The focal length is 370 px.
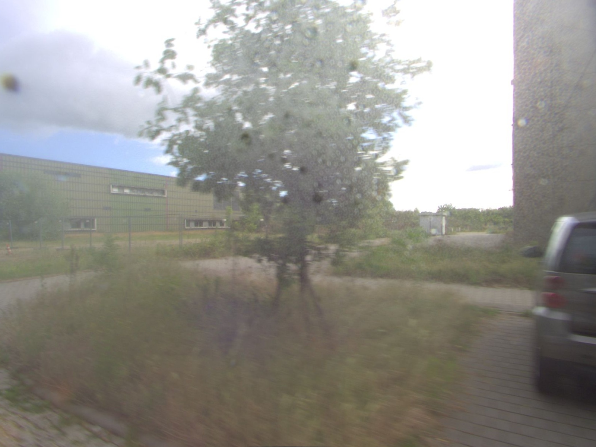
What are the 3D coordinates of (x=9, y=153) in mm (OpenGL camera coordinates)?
(-35979, 8442, -44810)

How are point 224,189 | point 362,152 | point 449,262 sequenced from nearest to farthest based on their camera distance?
point 362,152
point 224,189
point 449,262

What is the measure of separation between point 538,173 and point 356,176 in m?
13.2

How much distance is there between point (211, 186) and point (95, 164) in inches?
2291

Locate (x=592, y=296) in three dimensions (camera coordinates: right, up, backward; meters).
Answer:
(2.33, -0.56, -2.96)

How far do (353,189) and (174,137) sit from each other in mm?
2058

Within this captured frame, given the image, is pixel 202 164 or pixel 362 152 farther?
pixel 202 164

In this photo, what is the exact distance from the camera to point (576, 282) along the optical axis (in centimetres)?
307

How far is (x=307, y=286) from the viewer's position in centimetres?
484

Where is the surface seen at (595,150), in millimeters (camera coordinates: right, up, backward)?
(10472, 2475, -13224)

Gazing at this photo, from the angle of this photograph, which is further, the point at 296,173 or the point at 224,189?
the point at 296,173

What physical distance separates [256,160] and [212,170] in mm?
845

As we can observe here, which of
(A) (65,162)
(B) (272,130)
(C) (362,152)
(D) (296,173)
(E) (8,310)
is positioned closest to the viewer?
(B) (272,130)

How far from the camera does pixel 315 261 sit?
179 inches

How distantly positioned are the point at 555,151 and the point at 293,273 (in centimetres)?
1346

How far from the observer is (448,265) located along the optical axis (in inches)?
343

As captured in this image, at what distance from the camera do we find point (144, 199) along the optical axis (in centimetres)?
6184

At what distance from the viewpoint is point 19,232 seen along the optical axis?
34.8 metres

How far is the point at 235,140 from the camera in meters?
4.00

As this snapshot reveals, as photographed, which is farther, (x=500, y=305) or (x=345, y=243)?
(x=500, y=305)

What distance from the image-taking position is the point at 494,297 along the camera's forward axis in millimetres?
6905

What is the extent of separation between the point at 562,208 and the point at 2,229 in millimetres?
40290

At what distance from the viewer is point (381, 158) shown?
361 cm
